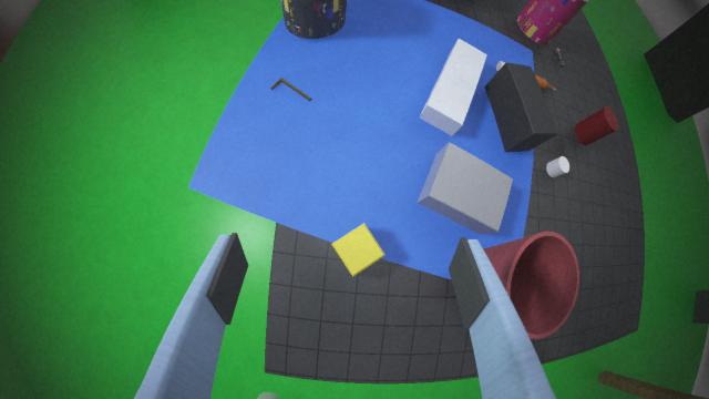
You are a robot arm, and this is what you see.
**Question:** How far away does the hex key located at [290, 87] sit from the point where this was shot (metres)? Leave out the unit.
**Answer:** 0.259

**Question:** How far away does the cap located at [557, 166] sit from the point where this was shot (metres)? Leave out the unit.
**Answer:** 0.251

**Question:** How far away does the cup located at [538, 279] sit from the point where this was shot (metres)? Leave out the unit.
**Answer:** 0.181

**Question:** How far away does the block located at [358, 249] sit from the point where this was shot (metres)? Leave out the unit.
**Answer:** 0.207

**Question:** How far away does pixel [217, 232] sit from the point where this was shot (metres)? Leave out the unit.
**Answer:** 0.817

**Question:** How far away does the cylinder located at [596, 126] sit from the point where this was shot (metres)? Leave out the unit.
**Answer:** 0.248

